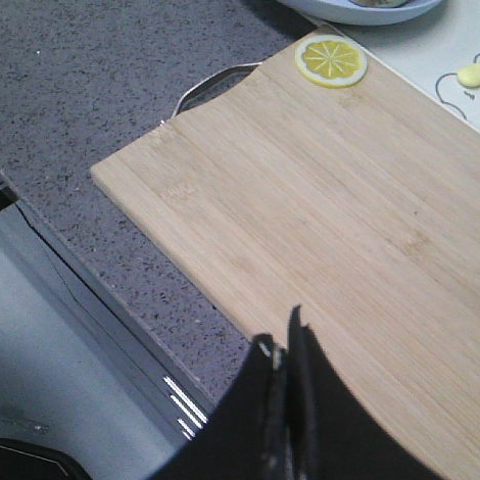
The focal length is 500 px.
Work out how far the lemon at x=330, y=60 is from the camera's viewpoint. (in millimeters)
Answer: 409 mm
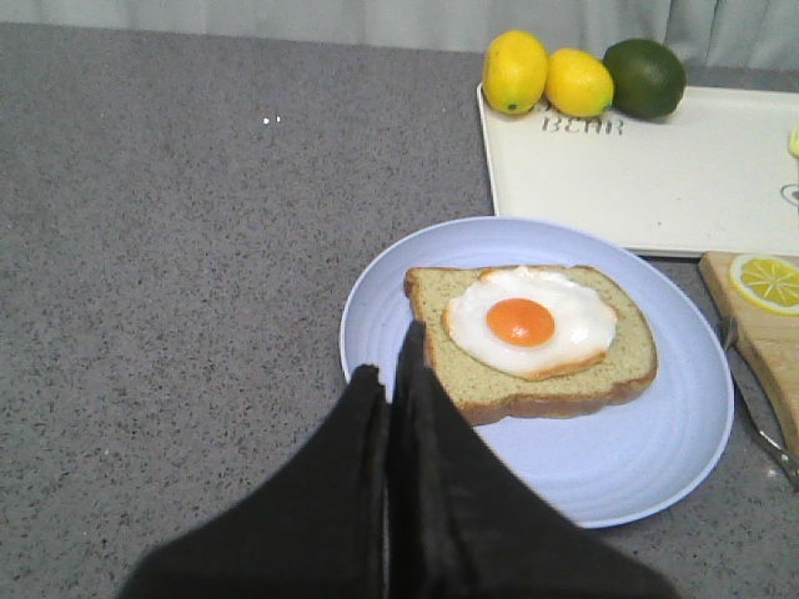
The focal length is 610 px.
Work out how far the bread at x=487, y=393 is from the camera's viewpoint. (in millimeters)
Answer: 341 mm
